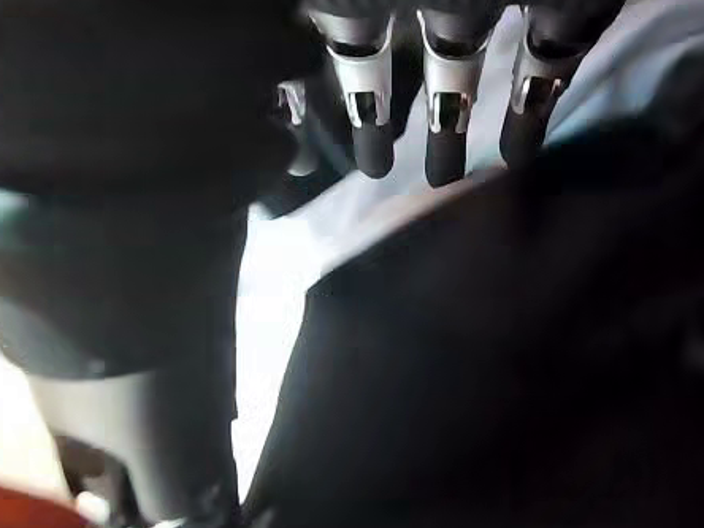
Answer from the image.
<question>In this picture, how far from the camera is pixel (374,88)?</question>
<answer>Pixel (374,88) sits about 0.139 m away.</answer>
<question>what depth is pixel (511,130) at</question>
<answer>It's 0.143 m away.</answer>
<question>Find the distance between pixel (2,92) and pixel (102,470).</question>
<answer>Just about 0.058 m.</answer>
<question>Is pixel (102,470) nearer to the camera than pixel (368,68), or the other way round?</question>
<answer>It's pixel (102,470).</answer>
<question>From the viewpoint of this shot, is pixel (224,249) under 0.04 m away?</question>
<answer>no</answer>
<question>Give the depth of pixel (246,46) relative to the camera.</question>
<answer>It's roughly 0.057 m from the lens.</answer>
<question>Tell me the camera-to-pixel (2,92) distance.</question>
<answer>About 0.048 m.</answer>
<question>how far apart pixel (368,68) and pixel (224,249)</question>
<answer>I'd say 0.085 m.</answer>
